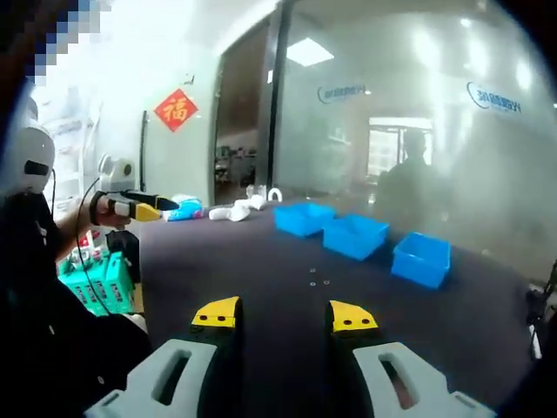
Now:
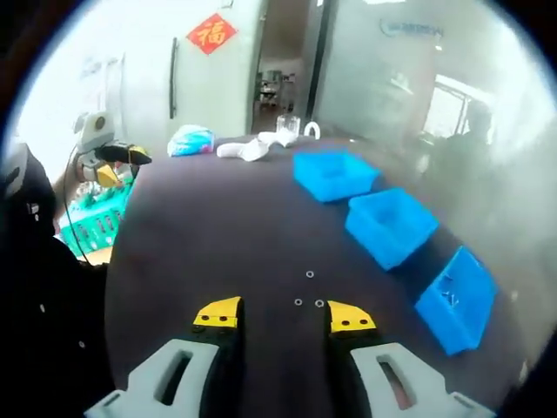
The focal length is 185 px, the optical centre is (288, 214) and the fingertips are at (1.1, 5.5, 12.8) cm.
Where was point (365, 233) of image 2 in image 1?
[339, 242]
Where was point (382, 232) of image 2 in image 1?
[350, 235]
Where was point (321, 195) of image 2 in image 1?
[302, 231]
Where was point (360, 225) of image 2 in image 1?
[333, 238]
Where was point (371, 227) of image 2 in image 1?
[341, 237]
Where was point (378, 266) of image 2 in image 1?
[355, 260]
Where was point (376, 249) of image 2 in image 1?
[350, 250]
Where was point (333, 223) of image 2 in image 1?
[315, 246]
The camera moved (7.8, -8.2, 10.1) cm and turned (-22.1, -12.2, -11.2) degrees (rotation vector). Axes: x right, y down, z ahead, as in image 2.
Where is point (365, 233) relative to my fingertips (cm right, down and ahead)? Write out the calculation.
In image 1: (339, 242)
Lens distortion: small
Corrected for the turn = (339, 242) rotated by (22.1, 12.2, 11.2) degrees = (386, 184)
Disparity in y = 184 - 233 = -49 px
Pixels from centre = 184 - 214 = -30 px
Depth = (focal length × move down - pixels from centre × move ahead) / disparity = (185 × (-8.2) - (-30) × 10.1) / (-49) = (-1517 - (-303)) / (-49) = -1214 / (-49) = 24.8 cm
Right of the camera ≈ 11.1 cm
Down from the camera ≈ 2.8 cm
From the fingertips = (right, down, depth) - fingertips = (11.1, 2.8, 24.8) - (1.1, 5.5, 12.8) = (10.0, -2.7, 12.0) cm
Is that point where the fingertips would close? no
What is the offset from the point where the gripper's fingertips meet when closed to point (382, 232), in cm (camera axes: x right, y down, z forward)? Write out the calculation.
In image 1: (350, 235)
Lens distortion: small
Corrected for the turn = (350, 235) rotated by (22.1, 12.2, 11.2) degrees = (401, 179)
Disparity in y = 179 - 232 = -53 px
Pixels from centre = 179 - 214 = -35 px
Depth = (focal length × move down - pixels from centre × move ahead) / disparity = (185 × (-8.2) - (-35) × 10.1) / (-53) = (-1517 - (-353.5)) / (-53) = -1163.5 / (-53) = 22.0 cm
Right of the camera ≈ 12.3 cm
Down from the camera ≈ 2.3 cm
From the fingertips = (right, down, depth) - fingertips = (12.3, 2.3, 22.0) - (1.1, 5.5, 12.8) = (11.2, -3.2, 9.2) cm
Is that point where the fingertips would close? no
